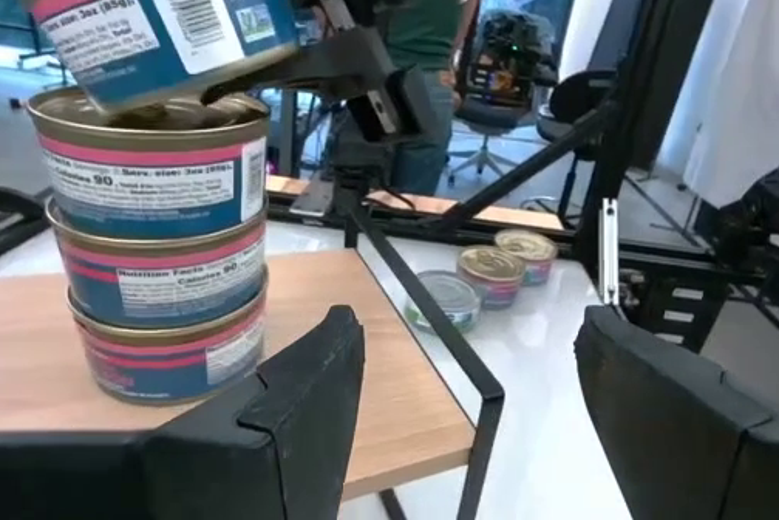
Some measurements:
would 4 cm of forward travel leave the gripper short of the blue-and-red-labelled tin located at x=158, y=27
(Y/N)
Y
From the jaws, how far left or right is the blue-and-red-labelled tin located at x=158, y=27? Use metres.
left: 0.096 m
